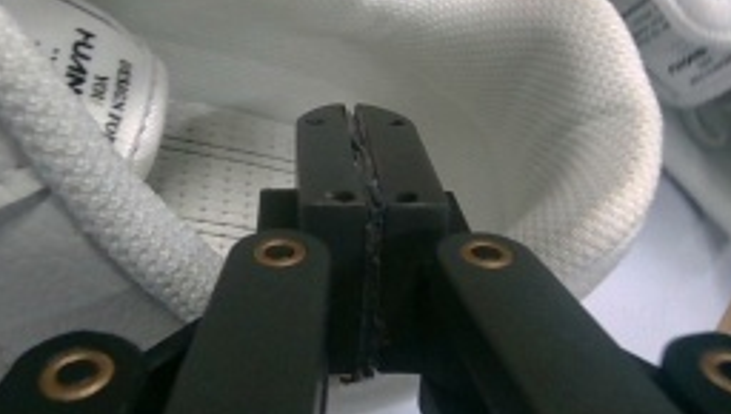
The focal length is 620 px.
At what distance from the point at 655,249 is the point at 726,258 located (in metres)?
0.042

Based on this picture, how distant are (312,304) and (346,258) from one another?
1.9 centimetres

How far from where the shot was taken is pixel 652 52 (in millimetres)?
237

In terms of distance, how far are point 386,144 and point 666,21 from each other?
0.556 ft

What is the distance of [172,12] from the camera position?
15.0 centimetres

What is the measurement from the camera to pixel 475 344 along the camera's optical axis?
2.69 inches

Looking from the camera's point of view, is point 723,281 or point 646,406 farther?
point 723,281

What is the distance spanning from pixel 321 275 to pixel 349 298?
15 mm

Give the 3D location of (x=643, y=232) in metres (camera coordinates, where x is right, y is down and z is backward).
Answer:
(0.106, 0.009, -0.248)

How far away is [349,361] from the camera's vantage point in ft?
0.292

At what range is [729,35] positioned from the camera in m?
0.197

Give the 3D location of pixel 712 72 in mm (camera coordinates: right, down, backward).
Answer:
(125, -49, -233)

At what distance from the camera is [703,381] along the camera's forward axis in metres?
0.064

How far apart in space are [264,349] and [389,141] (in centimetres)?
4.9

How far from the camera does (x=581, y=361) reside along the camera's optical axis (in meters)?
0.062

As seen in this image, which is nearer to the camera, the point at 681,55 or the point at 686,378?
the point at 686,378

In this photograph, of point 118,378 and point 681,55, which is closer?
point 118,378

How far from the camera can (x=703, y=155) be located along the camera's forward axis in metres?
0.268

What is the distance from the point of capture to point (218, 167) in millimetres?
166

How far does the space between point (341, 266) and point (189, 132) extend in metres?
0.096

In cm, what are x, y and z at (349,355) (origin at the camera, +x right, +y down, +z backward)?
(-0.2, 2.1, -8.9)
